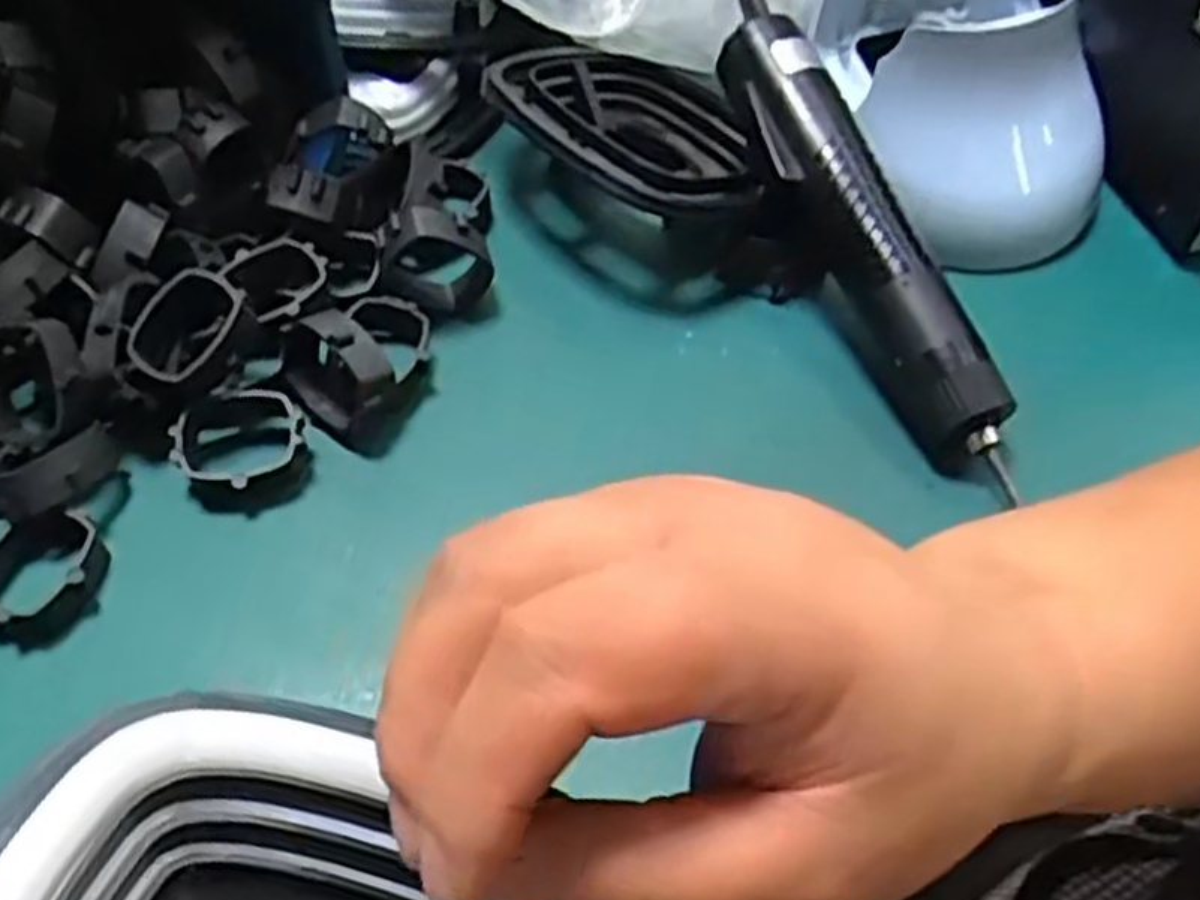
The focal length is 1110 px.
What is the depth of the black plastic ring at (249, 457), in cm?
43.3
